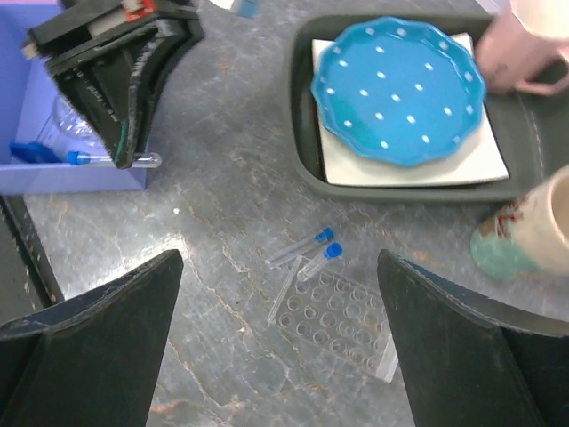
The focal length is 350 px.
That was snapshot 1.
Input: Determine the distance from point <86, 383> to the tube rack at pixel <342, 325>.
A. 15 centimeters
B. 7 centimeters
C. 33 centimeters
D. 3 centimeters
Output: C.
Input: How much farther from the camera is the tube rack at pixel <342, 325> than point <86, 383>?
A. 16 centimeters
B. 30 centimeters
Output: B.
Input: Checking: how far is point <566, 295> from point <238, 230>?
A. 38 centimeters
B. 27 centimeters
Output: A.
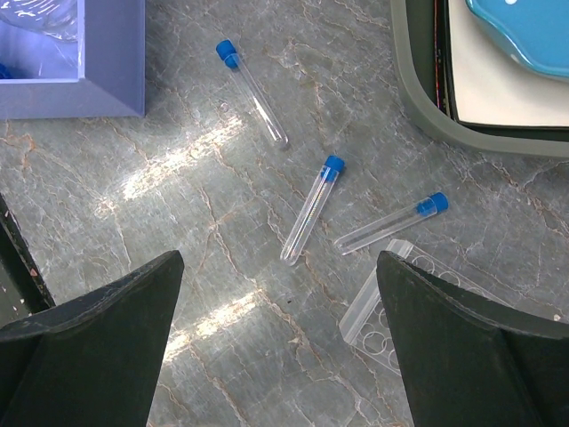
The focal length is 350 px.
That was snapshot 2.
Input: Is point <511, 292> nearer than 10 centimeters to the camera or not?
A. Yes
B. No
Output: B.
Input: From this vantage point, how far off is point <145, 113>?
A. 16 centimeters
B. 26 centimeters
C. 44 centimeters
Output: B.
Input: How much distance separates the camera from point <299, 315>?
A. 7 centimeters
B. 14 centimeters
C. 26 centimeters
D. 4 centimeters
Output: C.
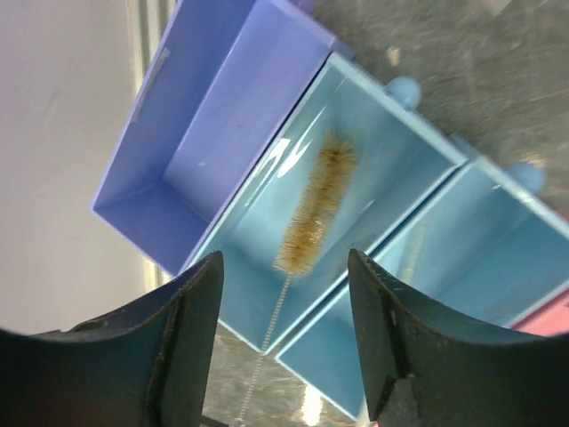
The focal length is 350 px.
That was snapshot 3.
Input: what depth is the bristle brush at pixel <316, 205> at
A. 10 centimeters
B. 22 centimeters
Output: B.
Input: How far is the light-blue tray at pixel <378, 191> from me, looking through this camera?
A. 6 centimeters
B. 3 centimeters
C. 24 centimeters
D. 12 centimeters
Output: C.
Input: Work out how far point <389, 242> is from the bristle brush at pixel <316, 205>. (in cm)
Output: 6 centimeters
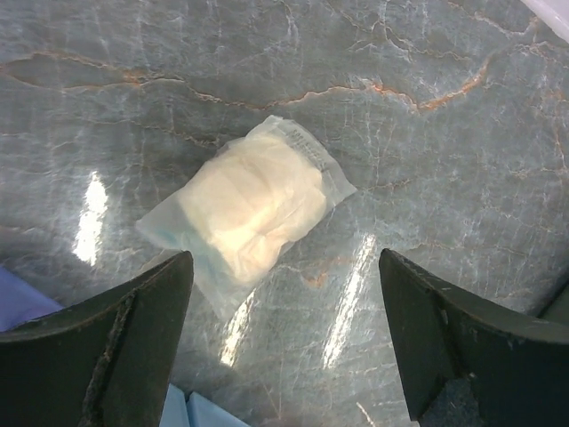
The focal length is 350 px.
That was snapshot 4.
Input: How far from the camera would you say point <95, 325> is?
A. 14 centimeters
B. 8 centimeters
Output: B.
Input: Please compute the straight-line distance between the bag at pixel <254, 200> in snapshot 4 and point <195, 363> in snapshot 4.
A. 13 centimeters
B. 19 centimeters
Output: A.
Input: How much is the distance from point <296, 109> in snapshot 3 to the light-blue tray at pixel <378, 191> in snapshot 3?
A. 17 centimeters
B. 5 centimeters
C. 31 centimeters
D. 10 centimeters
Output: D.
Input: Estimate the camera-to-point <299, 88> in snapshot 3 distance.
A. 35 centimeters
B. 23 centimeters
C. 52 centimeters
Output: B.
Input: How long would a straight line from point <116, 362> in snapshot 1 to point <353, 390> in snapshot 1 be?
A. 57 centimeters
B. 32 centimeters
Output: B.
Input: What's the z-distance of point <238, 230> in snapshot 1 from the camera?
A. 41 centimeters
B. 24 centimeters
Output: A.
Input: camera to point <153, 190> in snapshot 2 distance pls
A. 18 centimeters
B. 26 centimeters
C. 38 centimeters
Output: B.
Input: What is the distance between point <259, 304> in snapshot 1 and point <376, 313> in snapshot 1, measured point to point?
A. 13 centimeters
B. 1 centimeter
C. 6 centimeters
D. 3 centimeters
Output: A.
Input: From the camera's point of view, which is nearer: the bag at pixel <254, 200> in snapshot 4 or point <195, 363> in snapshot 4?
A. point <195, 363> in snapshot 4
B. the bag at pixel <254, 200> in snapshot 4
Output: B.
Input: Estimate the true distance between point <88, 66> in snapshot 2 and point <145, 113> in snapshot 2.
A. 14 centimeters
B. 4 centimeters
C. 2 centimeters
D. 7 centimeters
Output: D.
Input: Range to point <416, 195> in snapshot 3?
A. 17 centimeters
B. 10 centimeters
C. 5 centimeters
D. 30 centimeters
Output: A.
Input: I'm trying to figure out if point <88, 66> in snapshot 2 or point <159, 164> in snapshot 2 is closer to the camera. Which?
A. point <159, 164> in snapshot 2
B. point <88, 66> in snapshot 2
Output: B.
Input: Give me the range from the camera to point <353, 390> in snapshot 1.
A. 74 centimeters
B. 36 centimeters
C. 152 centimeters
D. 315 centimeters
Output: B.
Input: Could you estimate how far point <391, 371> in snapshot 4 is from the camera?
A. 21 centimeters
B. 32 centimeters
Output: B.
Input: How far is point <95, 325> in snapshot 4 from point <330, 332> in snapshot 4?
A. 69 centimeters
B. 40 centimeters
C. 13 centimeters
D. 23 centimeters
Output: D.
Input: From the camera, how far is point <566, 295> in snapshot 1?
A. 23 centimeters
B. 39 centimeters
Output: B.
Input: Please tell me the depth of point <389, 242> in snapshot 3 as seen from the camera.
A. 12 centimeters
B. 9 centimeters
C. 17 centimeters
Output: C.
